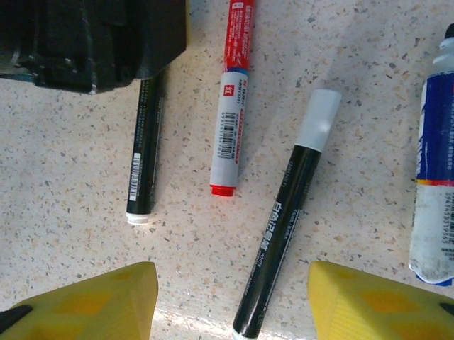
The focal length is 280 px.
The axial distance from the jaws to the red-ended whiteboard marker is 9 cm.
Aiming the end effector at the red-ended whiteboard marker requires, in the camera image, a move up.
